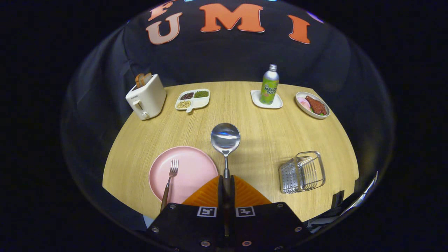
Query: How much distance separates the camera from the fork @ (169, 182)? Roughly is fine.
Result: approximately 0.26 meters
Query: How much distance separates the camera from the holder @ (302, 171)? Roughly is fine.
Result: approximately 0.25 meters
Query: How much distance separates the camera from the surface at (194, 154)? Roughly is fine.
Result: approximately 0.32 meters
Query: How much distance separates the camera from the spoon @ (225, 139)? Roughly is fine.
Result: approximately 0.15 meters
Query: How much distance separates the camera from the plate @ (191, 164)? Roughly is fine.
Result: approximately 0.30 meters
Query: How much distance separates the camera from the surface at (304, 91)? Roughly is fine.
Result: approximately 0.53 meters
